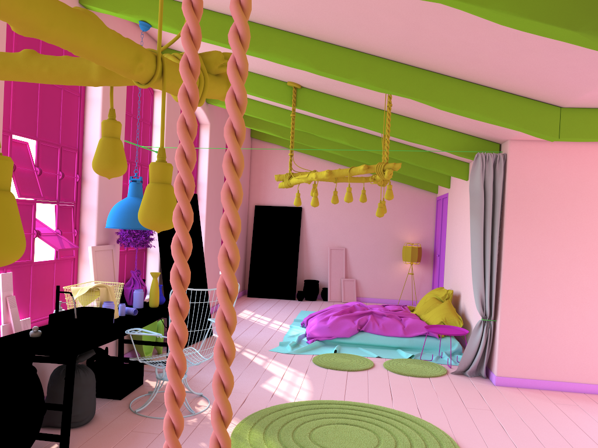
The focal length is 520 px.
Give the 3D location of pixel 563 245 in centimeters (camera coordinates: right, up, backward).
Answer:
(309, -19, -607)

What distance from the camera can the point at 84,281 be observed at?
5.58 m

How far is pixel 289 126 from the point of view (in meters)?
8.82

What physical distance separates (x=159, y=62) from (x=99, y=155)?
0.41 meters

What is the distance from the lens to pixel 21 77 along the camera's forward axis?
56.9 inches

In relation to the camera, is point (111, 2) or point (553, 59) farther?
point (111, 2)

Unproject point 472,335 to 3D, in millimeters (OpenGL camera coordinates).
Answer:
(2153, -1305, -6419)

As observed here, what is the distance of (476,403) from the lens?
5.49m

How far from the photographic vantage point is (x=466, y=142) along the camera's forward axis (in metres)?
6.51

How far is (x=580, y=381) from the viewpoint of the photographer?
6054 mm

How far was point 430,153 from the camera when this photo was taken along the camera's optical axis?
28.0 feet

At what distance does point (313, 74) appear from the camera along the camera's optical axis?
19.7 feet

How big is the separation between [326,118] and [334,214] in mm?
4194

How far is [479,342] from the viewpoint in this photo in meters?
6.36

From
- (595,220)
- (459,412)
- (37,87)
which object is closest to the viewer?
(37,87)

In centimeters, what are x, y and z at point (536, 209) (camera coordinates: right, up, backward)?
(280, 25, -610)

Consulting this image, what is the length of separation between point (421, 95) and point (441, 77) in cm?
23

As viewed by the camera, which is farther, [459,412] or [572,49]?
[459,412]

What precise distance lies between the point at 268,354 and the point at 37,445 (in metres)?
3.49

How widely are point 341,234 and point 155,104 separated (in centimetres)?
622

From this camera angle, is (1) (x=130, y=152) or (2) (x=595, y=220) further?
(1) (x=130, y=152)

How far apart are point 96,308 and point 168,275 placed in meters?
2.43

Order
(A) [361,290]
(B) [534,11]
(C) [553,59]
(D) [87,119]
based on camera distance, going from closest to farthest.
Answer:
(B) [534,11]
(C) [553,59]
(D) [87,119]
(A) [361,290]
